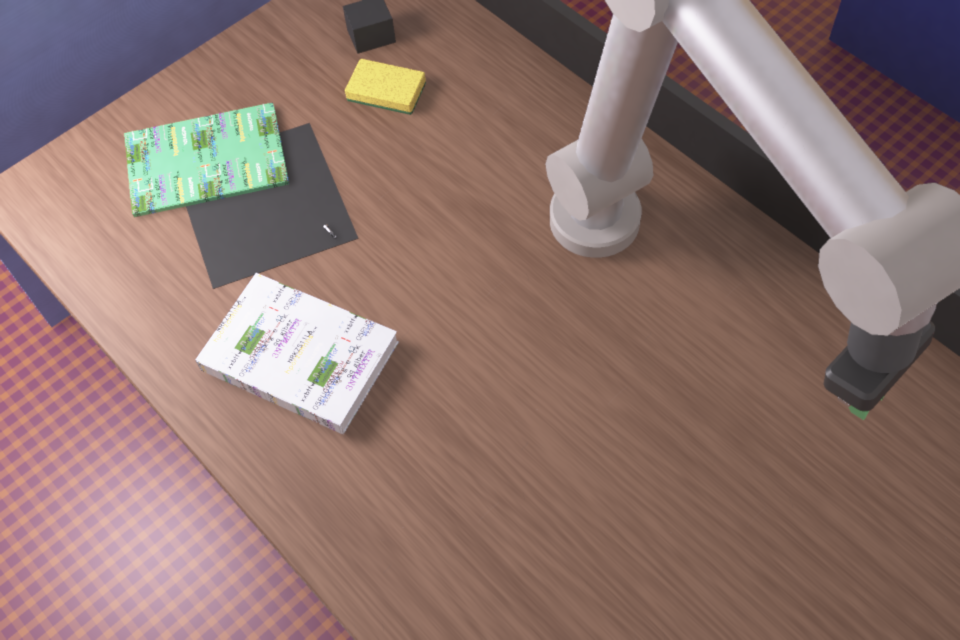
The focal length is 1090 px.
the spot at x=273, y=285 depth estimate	1.6 metres
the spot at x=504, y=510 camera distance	1.4 metres
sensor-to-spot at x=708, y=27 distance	1.1 metres
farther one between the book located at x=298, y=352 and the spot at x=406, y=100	The spot at x=406, y=100
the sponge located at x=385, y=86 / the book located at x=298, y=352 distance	0.5 metres
